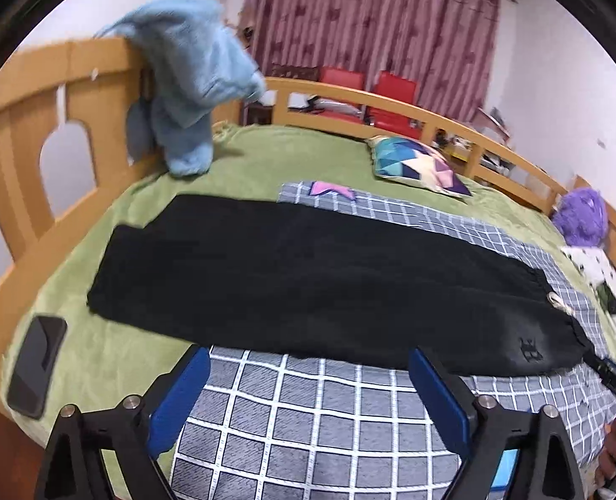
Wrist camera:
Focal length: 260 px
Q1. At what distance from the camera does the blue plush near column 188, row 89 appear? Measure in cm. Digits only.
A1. 44.0

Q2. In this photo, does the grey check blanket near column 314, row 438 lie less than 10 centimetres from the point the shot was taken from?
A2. No

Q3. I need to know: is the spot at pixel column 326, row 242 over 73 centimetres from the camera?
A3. No

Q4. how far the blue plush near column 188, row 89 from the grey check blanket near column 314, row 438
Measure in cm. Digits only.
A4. 64.1

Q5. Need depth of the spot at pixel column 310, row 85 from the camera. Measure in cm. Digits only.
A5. 92.6

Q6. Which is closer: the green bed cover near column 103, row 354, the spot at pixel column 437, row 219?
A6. green bed cover near column 103, row 354

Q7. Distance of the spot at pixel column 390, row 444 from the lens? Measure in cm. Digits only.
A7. 20.0

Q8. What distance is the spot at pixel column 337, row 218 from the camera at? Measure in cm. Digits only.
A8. 50.6

